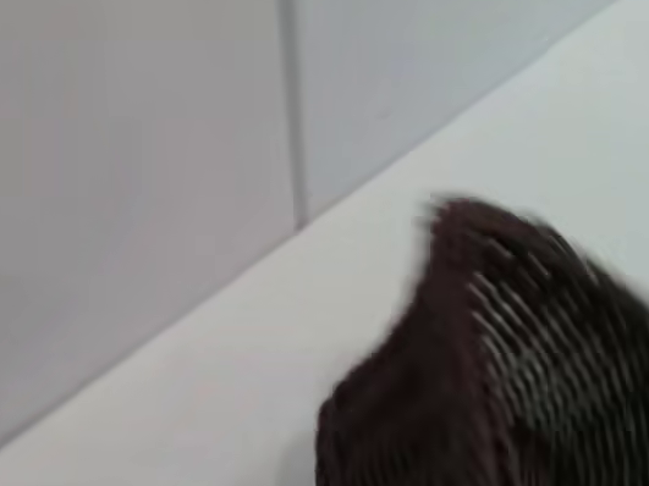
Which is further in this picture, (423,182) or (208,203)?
(423,182)

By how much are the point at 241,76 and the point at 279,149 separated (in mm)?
58

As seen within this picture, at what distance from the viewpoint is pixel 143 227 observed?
1.186 ft

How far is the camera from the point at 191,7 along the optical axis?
0.313 metres

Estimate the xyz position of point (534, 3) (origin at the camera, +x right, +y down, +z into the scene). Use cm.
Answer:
(14.1, -16.2, 51.4)

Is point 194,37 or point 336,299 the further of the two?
point 336,299

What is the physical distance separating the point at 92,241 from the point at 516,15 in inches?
12.72

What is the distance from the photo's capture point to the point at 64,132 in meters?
0.301

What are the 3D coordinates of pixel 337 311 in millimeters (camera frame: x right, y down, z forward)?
(8, 40, 426)

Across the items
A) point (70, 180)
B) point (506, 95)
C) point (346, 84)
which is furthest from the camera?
point (506, 95)

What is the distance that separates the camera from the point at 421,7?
42.7 cm

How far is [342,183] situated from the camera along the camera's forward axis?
1.529ft

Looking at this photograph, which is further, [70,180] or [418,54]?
[418,54]

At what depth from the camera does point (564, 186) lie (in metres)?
0.481

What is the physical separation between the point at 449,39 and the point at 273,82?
145mm

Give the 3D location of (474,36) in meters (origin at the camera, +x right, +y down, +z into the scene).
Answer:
(0.095, -0.132, 0.483)

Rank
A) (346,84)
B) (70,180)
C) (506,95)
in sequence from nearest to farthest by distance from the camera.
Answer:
(70,180) < (346,84) < (506,95)

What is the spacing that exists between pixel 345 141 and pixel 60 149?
7.31 inches

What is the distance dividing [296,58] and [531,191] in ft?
0.617

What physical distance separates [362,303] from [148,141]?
0.160 metres

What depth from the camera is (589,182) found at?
0.481m

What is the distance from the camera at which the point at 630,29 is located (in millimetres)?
580

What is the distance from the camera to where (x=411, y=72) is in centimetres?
45.5
